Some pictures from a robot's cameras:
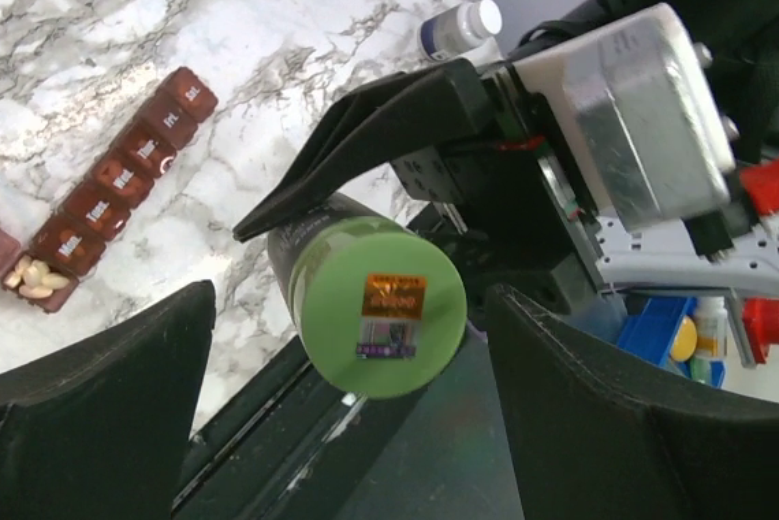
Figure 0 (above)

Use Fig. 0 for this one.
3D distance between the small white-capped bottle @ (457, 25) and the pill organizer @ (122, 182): 38cm
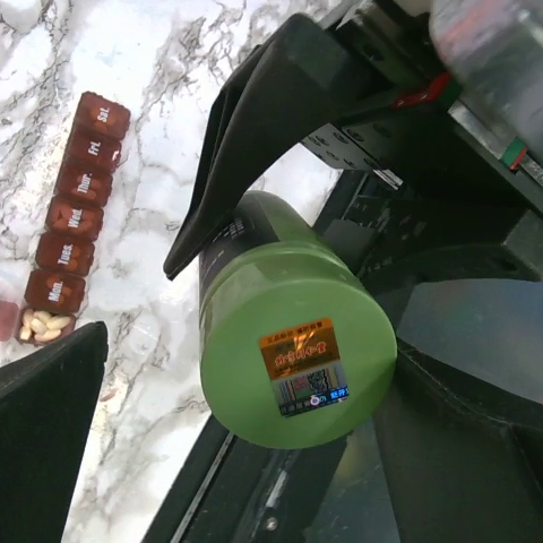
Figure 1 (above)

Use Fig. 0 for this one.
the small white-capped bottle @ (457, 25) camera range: 58cm
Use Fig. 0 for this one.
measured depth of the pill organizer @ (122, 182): 37cm
